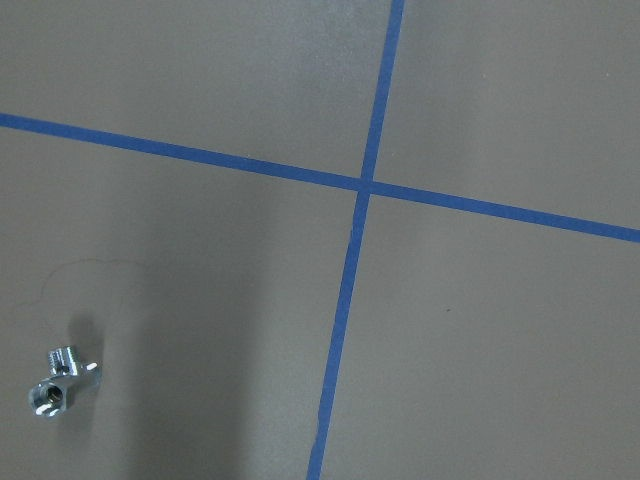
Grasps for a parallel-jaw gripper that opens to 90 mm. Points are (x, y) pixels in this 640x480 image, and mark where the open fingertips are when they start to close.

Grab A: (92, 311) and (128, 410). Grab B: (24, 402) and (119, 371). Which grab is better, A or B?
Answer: B

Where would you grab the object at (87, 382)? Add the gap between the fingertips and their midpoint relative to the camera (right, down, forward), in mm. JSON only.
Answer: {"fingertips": [[54, 323], [88, 423]], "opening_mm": 76, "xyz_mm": [-178, 97, 329]}

